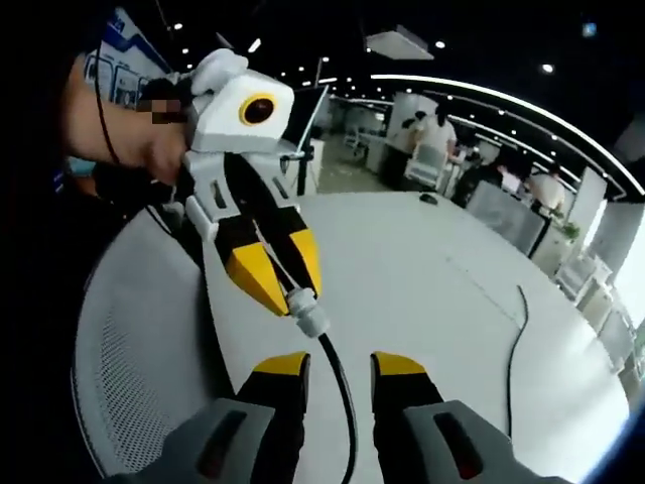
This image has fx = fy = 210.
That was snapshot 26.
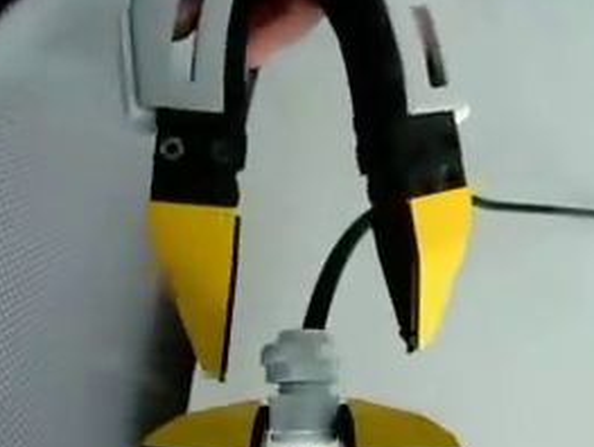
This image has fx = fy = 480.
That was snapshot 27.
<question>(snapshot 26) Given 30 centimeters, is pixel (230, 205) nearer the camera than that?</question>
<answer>yes</answer>
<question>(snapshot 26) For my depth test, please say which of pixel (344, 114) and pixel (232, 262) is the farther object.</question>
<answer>pixel (344, 114)</answer>
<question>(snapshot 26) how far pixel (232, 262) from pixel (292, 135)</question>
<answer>about 66.5 centimeters</answer>
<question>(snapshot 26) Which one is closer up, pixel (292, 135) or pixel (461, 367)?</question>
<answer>pixel (461, 367)</answer>
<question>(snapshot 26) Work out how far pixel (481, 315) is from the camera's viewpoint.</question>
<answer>about 38.6 centimeters</answer>
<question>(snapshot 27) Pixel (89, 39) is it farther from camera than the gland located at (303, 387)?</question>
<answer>yes</answer>
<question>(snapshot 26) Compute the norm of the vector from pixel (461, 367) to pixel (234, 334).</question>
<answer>about 37.3 centimeters</answer>
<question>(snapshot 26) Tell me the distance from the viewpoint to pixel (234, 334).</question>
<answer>about 27.2 centimeters</answer>
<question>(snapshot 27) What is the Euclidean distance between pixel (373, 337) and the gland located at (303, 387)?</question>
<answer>about 17.7 centimeters</answer>
